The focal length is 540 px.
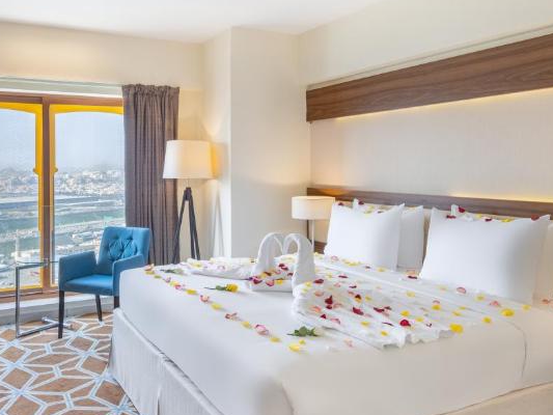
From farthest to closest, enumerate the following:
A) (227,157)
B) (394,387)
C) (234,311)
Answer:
(227,157) > (234,311) > (394,387)

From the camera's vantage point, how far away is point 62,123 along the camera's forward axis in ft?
16.6

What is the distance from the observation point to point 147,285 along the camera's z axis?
3.13 metres

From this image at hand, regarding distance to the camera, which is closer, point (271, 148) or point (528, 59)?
point (528, 59)

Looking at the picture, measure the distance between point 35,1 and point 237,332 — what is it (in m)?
3.14

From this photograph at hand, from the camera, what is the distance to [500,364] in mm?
2409

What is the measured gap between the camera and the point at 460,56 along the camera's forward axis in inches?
144

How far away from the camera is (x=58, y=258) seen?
4.76 m

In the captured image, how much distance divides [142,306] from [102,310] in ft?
7.35

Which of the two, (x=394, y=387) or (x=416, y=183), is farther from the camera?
(x=416, y=183)

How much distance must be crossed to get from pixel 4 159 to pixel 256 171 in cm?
236

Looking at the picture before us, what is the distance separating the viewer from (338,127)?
15.7 ft

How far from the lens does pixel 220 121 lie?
5028 millimetres

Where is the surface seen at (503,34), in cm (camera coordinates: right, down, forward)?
(137, -106, 334)

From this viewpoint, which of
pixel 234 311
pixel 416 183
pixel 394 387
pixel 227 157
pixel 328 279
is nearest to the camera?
pixel 394 387

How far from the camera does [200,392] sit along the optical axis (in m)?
2.35

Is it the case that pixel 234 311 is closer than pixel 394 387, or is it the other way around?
pixel 394 387

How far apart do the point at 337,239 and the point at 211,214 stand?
168cm

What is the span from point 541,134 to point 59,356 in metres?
3.57

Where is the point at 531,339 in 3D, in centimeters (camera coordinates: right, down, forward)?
(113, 59, 254)

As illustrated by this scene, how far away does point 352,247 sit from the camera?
12.9ft

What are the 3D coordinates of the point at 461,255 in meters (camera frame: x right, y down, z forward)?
(1.04, 0.27, 3.18)

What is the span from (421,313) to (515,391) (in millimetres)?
491
